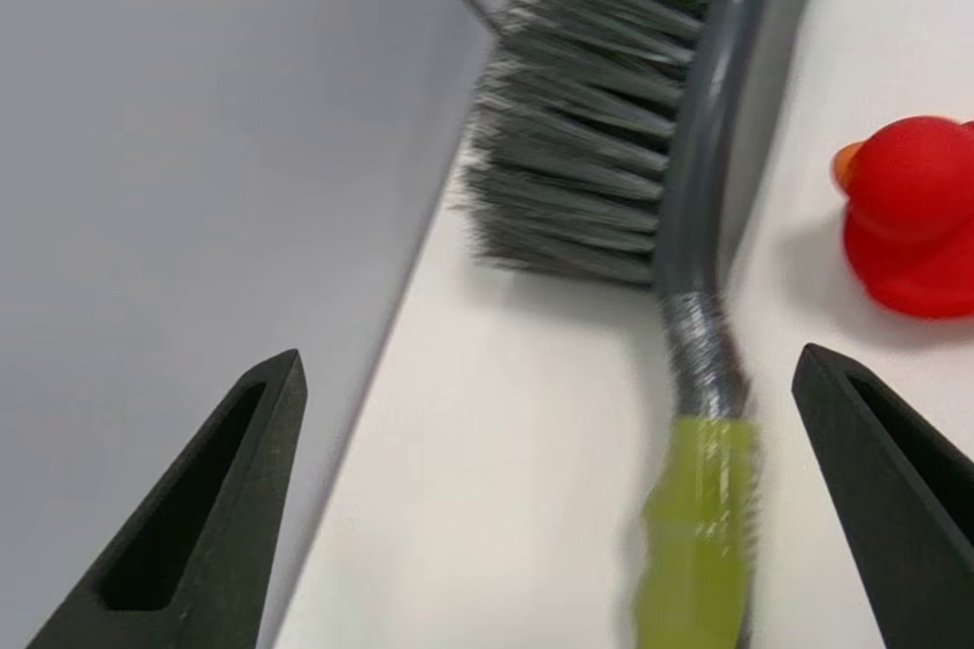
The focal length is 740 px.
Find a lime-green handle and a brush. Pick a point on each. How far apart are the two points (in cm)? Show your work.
Lime-green handle: pixel (698, 557), depth ≈ 18.8 cm
Brush: pixel (636, 69), depth ≈ 20.4 cm
Offset in the image plane ≈ 13.2 cm
Depth offset = 20.4 - 18.8 = 1.6 cm
Total distance = sqrt(offset in the image plane^2 + depth offset^2) = sqrt(13.2^2 + 1.6^2) = 13.3 cm
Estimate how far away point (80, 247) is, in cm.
21.8
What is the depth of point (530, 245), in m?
0.238
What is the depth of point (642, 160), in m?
0.207
